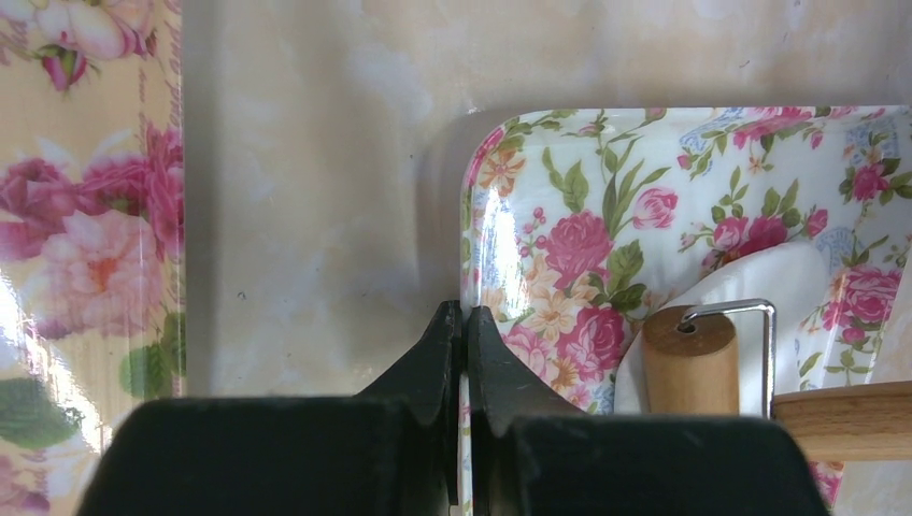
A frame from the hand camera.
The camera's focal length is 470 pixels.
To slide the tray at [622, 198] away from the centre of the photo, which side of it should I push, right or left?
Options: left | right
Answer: left
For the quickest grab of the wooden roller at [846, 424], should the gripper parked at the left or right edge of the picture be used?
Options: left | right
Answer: right
